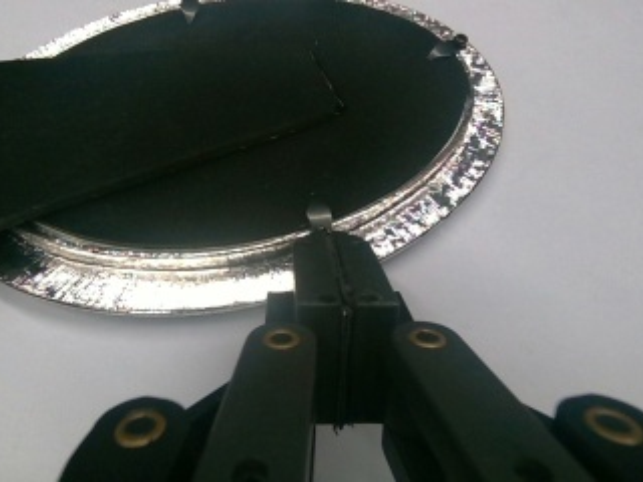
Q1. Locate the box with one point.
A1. I can't tell, because I don't see any box.

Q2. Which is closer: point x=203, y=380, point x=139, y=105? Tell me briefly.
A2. Closer: point x=203, y=380

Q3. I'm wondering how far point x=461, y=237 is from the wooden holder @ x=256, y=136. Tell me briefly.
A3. I'd need a view that shows the wooden holder, and this one doesn't.

